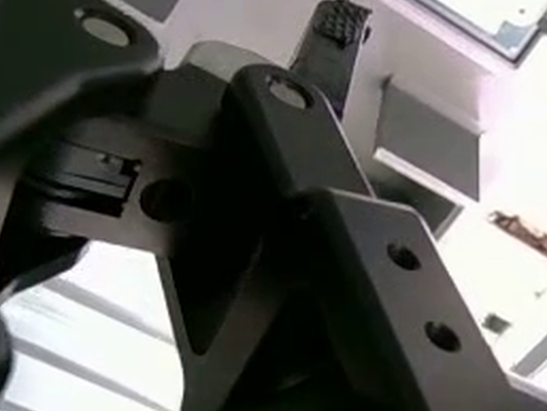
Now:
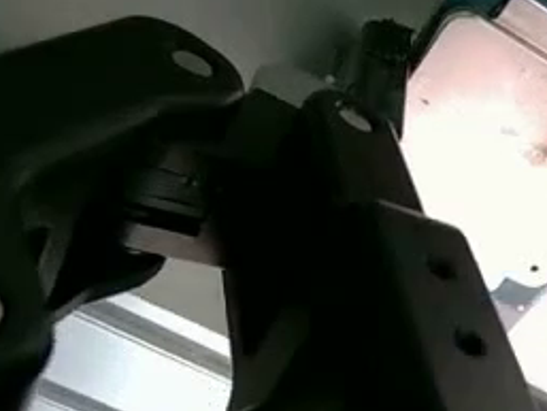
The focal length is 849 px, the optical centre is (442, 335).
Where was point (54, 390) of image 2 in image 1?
hidden
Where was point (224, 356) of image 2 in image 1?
hidden
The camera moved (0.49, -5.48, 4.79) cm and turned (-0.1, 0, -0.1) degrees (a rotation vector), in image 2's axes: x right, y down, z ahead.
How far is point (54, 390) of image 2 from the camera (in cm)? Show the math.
In image 1: hidden, so can't triangulate
Depth by eye ≈ 25.7 cm
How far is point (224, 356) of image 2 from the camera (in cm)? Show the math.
In image 1: hidden, so can't triangulate
Depth by eye ≈ 24.7 cm
